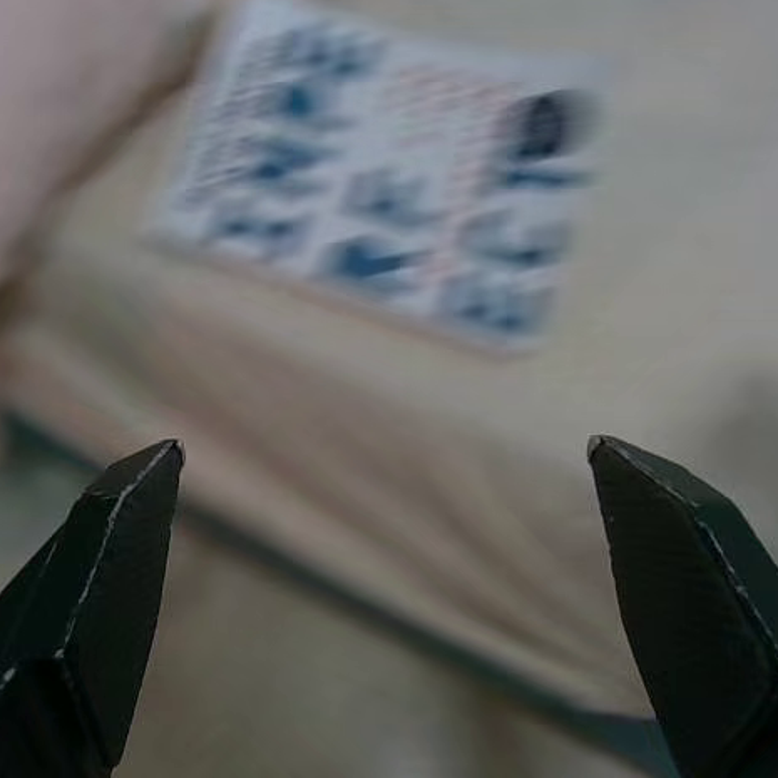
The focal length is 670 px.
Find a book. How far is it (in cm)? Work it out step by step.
Pixel: (383, 183)
Edges: (340, 290), (423, 40)
Size in pixels = √((423 − 340)² + (290 − 40)²) = 263 px
True size ≈ 14.7 cm
Depth = focal length × true size / size in pixels = 670 × 14.7 / 263 = 37.4 cm
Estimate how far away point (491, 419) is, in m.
0.326
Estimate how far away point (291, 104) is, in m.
0.366
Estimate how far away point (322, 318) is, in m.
0.344
